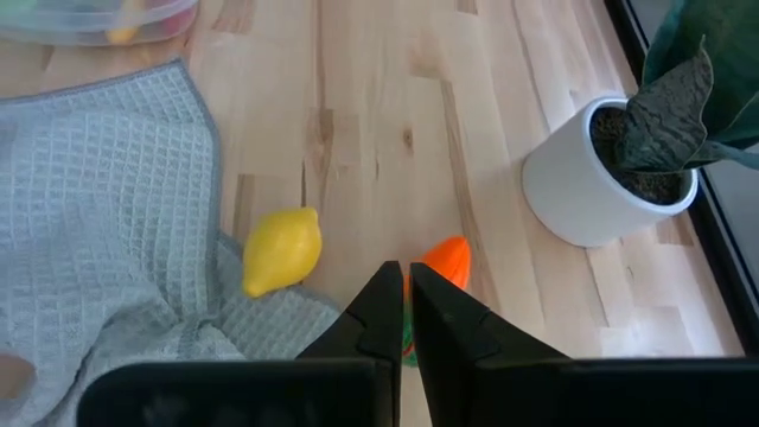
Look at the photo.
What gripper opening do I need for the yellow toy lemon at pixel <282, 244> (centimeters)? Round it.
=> Roughly 4 cm
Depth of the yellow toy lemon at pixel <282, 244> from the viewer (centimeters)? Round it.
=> Roughly 22 cm
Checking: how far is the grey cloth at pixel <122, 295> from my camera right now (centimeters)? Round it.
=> Roughly 17 cm
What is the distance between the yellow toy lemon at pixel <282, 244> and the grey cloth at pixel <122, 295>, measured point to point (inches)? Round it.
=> Roughly 3 in
